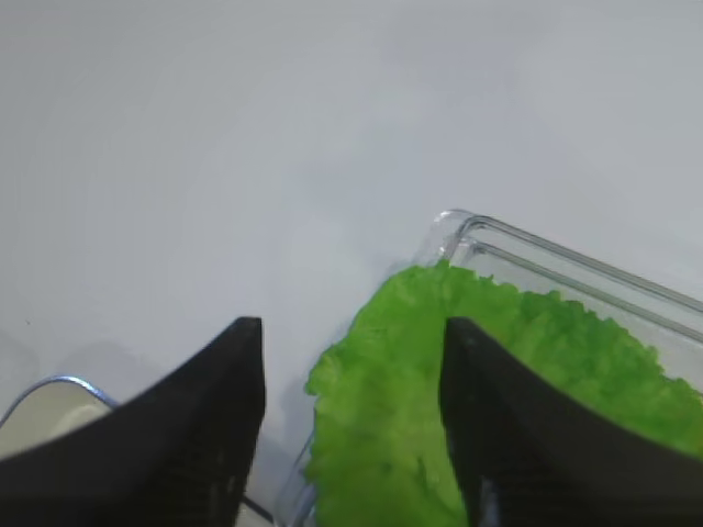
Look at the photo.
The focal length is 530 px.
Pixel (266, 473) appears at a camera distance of 0.251m.
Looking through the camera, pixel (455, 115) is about 0.312m away.
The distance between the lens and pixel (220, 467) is 0.089m.
